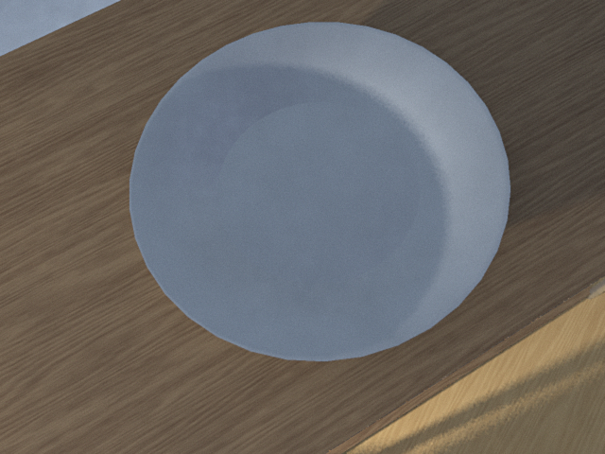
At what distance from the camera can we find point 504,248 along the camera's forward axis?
27.2cm

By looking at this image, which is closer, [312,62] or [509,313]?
[509,313]

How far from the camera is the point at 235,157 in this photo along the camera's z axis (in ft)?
0.969

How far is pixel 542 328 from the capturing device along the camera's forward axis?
568mm

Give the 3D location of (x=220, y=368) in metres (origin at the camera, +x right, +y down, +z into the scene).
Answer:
(-0.037, 0.064, 0.257)

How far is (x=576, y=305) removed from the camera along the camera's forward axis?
1.889ft

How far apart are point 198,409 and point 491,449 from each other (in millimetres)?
377

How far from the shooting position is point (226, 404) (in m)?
0.251

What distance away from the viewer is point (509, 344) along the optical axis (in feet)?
1.813

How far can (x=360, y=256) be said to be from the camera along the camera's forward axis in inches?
10.64

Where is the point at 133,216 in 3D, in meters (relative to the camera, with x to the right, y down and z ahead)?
(-0.079, -0.005, 0.266)

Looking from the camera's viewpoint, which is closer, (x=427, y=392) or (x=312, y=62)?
(x=312, y=62)

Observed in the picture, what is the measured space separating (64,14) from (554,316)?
5.885 feet

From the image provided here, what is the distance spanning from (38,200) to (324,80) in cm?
16.4

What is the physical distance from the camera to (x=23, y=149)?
31.0 cm

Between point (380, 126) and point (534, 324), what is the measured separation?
35.5cm

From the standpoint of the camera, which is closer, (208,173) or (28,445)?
(28,445)

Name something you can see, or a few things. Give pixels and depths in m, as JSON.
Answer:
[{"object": "plate", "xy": [319, 191], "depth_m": 0.285}]
